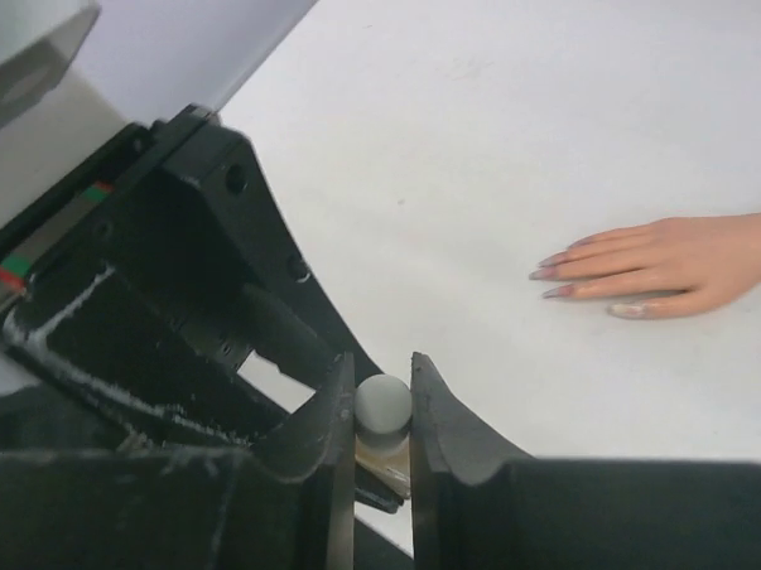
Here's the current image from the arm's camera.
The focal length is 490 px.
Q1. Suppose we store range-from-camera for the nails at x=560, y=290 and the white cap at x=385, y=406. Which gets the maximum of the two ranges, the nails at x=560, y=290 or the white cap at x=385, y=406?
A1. the nails

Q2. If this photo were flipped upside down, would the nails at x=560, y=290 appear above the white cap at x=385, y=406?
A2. no

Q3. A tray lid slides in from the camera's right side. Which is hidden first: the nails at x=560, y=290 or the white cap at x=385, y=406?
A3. the nails

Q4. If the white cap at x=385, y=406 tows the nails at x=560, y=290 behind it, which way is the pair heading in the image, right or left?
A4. left

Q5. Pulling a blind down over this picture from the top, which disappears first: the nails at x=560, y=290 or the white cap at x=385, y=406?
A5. the nails

